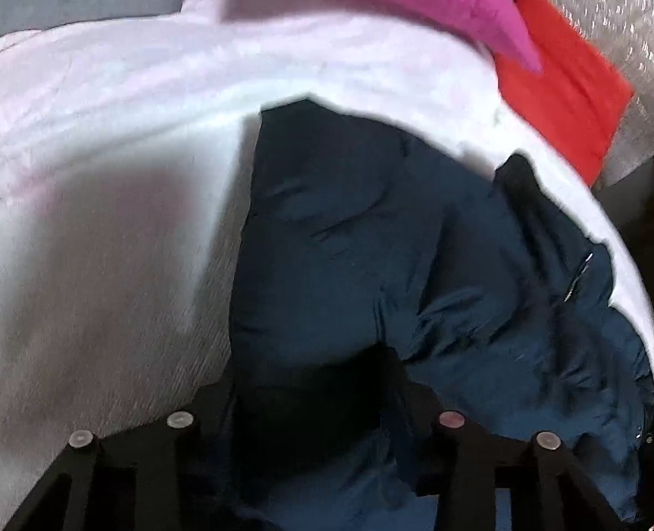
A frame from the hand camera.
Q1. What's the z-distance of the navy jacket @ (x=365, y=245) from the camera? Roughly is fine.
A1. It's about 12 cm away.

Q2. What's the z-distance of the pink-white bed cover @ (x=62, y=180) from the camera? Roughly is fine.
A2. It's about 12 cm away.

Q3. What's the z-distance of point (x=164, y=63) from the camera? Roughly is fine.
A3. It's about 18 cm away.

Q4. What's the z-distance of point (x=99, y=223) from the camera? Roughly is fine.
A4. It's about 12 cm away.

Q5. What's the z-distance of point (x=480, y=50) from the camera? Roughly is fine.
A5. It's about 34 cm away.

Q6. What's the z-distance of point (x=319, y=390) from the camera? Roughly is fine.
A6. It's about 10 cm away.

